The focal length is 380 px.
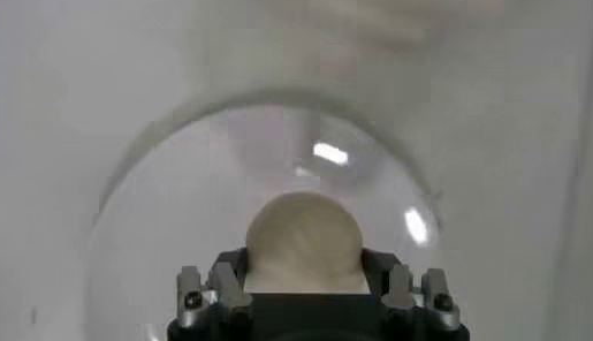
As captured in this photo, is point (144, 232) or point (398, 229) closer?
point (144, 232)

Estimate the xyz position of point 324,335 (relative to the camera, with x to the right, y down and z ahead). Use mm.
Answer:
(10, 59, 135)

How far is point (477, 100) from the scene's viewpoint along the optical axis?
392mm

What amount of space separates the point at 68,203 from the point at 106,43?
14.3cm

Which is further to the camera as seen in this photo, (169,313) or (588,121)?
(588,121)

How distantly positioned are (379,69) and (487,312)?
0.911ft

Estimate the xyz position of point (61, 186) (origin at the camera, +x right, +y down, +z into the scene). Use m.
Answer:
(-0.202, 0.013, 0.318)

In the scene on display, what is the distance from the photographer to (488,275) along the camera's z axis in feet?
1.311

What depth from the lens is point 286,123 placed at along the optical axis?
33.5cm

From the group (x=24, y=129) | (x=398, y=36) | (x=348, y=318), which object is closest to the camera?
(x=348, y=318)

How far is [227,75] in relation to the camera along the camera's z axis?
1.123ft

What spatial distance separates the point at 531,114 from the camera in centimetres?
40.4

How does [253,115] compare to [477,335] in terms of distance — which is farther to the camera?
[477,335]

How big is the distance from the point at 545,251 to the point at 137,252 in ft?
1.369

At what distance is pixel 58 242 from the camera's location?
1.043 ft

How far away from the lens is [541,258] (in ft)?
1.351

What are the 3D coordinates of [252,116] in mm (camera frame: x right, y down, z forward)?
(-38, -46, 325)

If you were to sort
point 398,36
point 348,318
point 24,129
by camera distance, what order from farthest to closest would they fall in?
point 398,36 → point 24,129 → point 348,318

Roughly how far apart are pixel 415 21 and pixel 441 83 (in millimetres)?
67

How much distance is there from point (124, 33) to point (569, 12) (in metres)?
0.455

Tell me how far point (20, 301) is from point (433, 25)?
0.457 metres

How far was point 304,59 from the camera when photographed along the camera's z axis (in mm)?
355

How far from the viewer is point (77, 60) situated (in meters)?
0.318
